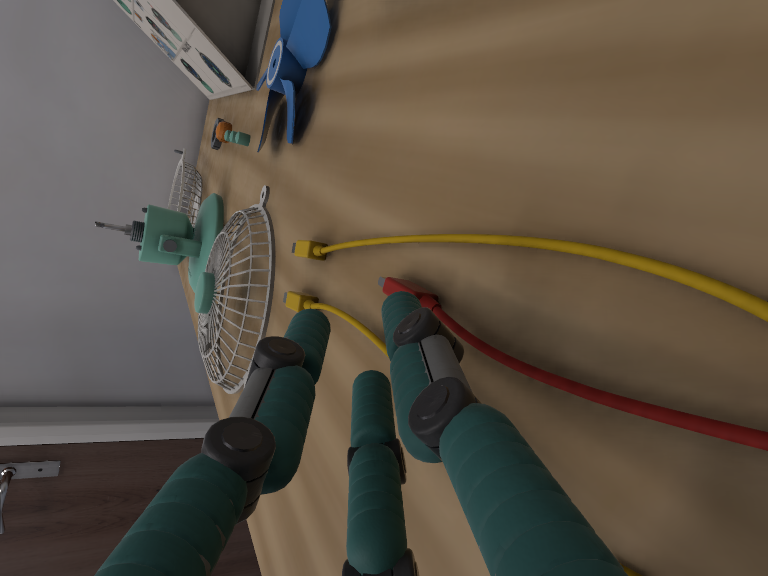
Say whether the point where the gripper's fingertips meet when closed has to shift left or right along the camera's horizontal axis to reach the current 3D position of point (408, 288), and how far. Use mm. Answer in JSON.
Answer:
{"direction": "right", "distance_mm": 20}

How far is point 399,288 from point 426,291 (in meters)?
0.013

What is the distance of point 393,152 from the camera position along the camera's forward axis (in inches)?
10.35

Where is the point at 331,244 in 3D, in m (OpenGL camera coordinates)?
(-0.038, 0.032, -0.320)

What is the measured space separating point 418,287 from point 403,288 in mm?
10

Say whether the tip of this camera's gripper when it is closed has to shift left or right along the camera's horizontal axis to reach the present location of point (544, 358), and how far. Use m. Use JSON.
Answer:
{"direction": "right", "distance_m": 0.065}

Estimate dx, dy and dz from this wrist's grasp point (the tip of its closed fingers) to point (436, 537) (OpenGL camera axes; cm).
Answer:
(3.1, -8.1, -2.2)

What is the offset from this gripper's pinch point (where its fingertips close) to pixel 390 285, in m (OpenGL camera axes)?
(0.012, 0.027, -0.051)

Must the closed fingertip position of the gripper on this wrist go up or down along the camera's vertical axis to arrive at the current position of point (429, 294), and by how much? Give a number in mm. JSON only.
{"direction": "up", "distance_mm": 23}

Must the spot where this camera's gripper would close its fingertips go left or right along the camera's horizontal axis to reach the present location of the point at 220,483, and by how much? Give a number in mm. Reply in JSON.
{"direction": "left", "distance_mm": 22}

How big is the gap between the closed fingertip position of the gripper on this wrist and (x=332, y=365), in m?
0.132

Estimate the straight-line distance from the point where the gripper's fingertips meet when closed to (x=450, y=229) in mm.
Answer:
79

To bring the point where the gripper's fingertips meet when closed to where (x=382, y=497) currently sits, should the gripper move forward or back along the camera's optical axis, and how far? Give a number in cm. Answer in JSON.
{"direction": "back", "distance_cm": 4.5}

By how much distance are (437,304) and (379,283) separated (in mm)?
44

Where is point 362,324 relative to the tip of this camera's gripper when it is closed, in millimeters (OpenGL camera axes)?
(-4, 4, -88)

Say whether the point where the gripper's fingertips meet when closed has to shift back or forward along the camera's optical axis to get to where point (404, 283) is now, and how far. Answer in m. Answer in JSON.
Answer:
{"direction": "forward", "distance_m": 0.048}

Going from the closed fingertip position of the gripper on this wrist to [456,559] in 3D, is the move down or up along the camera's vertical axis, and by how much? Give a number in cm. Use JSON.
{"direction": "down", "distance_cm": 8.3}

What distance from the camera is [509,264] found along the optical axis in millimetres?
174

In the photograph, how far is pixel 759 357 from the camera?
0.104 meters

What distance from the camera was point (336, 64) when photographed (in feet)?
1.187
